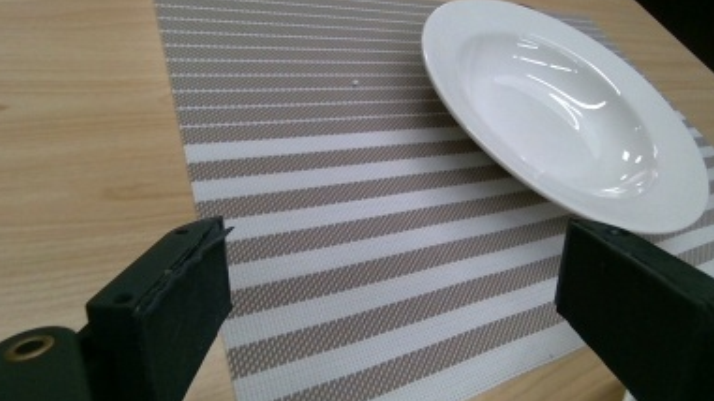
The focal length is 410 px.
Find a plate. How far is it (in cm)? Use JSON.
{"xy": [561, 111], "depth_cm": 31.6}
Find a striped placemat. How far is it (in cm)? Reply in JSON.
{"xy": [394, 248], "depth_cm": 20.2}
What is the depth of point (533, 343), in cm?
19.7
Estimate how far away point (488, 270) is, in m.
0.213
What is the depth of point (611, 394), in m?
0.195
